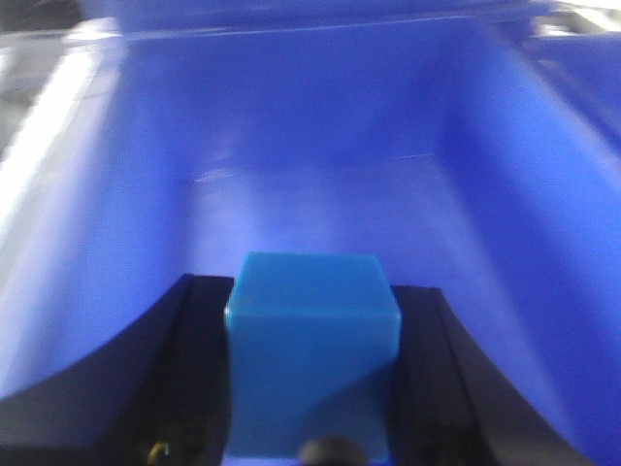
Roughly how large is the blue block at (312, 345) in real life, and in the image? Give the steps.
Actual size ≈ 3.9 cm
Endpoints: (311, 437), (314, 255)
Size in the image = √((314 - 311)² + (437 - 255)²) = 182 px
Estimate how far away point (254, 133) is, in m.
0.516
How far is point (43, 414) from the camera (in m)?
0.063
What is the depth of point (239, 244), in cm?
47.5
